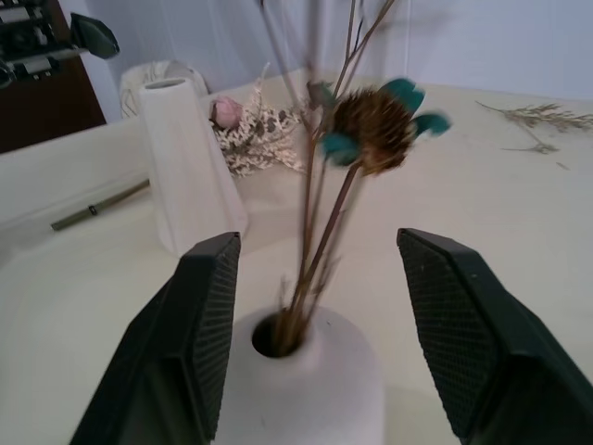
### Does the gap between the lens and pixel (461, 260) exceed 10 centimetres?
No

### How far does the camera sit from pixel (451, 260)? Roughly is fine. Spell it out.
Eight centimetres

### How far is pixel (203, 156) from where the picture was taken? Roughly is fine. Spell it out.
Twenty-nine centimetres

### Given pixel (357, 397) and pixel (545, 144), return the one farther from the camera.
Pixel (545, 144)

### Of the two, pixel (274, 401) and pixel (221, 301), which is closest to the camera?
Pixel (221, 301)

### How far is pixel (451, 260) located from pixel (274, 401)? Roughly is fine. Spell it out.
Seven centimetres

